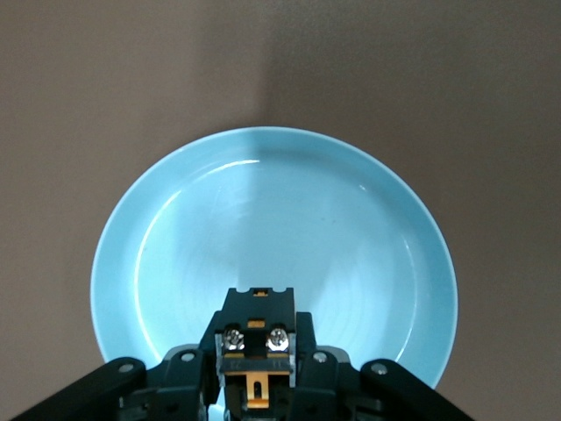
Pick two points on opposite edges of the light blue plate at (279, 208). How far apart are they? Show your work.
Actual size: about 17.2 cm
Opposite edges: (100, 239), (450, 263)
Size in the image = sqrt((450 - 100)^2 + (263 - 239)^2) = 351 px
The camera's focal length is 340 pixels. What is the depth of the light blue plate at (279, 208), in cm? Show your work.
Depth = focal length * actual size / size in the image = 340 * 17.2 / 351 = 16.7 cm
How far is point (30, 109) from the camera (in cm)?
17.9
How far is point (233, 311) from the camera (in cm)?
13.0
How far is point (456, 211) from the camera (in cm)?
17.6
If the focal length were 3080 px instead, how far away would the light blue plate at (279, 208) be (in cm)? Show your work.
Depth = focal length * actual size / size in the image = 3080 * 17.2 / 351 = 150.9 cm
